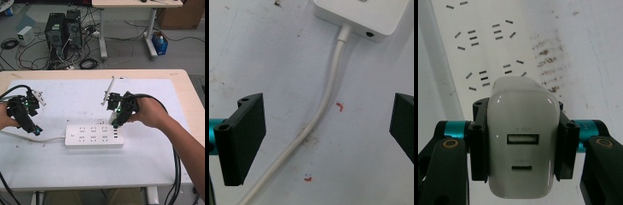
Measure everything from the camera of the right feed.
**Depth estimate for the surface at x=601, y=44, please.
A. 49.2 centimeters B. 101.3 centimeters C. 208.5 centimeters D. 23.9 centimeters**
D.

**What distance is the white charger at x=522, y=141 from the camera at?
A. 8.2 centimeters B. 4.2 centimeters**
A.

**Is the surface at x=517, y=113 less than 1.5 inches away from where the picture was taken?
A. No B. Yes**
A.

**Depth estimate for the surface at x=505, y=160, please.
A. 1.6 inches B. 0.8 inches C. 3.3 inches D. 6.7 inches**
C.

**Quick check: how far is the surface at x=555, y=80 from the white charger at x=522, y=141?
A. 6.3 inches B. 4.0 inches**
A.

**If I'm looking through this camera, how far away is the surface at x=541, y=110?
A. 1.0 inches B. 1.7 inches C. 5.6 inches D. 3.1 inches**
D.

